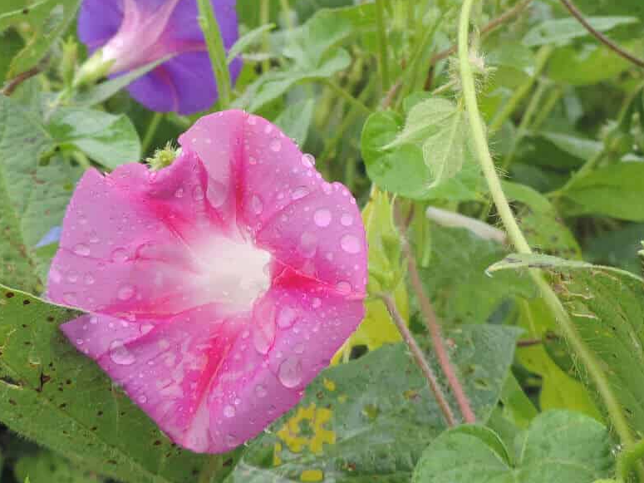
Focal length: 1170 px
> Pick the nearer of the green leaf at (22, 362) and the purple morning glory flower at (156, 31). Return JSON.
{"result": "green leaf"}
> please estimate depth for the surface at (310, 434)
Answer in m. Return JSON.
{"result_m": 0.195}
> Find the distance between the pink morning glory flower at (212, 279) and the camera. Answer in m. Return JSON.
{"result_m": 0.182}
